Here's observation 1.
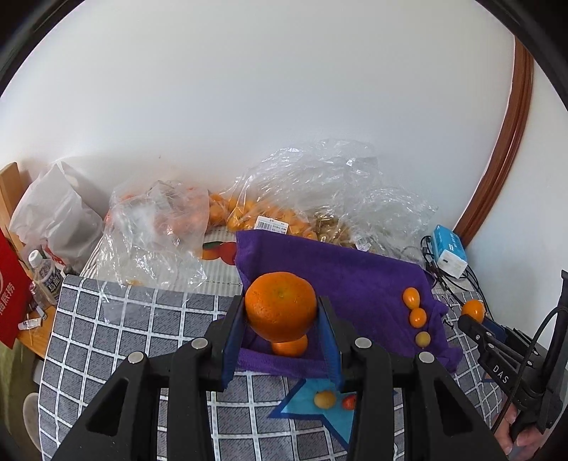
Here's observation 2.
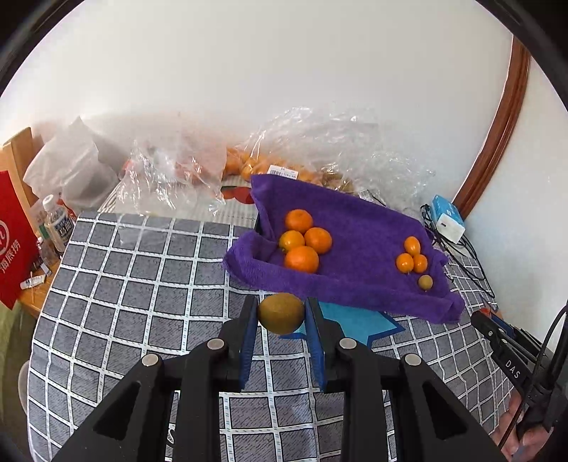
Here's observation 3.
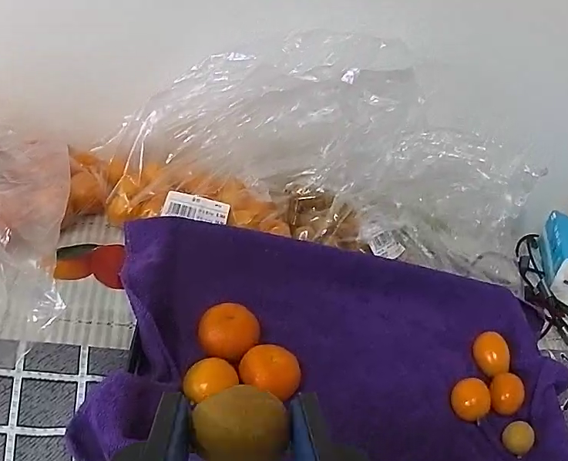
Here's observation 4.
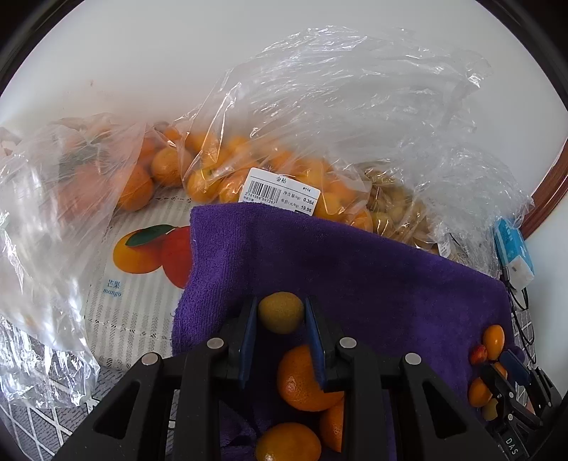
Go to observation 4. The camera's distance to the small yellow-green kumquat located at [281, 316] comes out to 0.109 m.
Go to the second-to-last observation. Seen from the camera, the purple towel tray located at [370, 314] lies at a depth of 0.394 m.
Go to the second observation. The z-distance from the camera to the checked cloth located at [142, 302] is 0.202 m.
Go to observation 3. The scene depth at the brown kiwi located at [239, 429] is 0.105 m.
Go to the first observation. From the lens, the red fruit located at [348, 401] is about 0.197 m away.
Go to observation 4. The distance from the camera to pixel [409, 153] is 0.186 m.
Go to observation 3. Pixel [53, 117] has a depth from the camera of 0.427 m.
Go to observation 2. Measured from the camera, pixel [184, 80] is 0.324 m away.
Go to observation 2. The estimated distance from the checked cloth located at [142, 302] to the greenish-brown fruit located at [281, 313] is 0.182 m.
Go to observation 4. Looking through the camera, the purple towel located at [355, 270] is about 0.151 m away.
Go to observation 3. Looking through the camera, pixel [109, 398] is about 0.231 m away.
